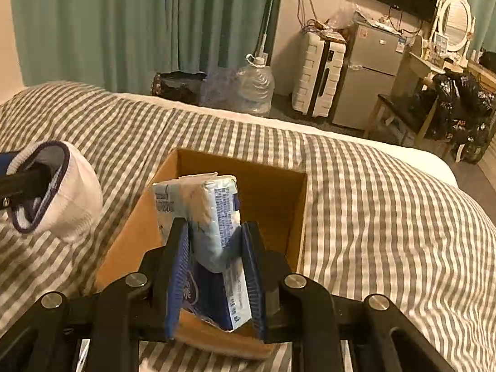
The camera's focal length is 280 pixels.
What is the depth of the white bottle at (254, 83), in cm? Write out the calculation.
True size ≈ 24.1 cm
Edges: (237, 83), (274, 83)
Apparent size = 274 - 237 = 37 px
Depth = focal length · true size / apparent size = 280 · 24.1 / 37 = 182.4 cm
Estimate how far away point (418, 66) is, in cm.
164.9
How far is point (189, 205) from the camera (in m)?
0.12
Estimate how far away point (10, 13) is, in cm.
65.8
